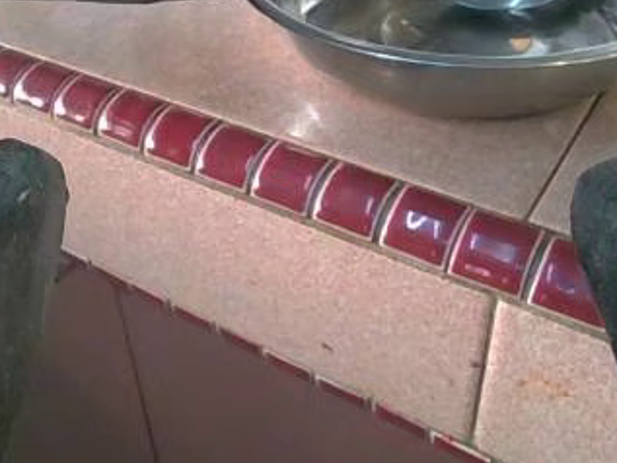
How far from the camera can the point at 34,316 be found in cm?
8.7

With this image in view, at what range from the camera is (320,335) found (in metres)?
0.24

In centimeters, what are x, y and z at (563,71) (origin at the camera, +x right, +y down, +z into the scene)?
(6.5, -4.1, 19.8)

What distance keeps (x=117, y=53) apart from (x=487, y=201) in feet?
0.47

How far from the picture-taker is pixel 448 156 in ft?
0.72

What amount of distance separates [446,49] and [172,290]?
12.5 centimetres

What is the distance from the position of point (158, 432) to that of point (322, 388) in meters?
0.28

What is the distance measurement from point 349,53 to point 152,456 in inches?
16.15

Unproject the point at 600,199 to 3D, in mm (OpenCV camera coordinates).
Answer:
(36, -4, 98)

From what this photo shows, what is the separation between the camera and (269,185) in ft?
0.72

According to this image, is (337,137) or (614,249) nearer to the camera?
(614,249)

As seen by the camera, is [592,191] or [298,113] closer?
[592,191]

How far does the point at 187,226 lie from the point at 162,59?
0.214 feet

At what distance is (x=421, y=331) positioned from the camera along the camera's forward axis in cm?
21.3

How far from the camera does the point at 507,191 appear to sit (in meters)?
0.21

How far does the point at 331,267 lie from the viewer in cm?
21.8

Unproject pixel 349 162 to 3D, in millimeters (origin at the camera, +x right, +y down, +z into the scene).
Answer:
(11, -20, 218)

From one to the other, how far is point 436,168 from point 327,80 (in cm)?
5.6

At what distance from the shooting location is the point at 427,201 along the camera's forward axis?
0.20m

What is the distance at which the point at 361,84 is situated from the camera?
0.22m
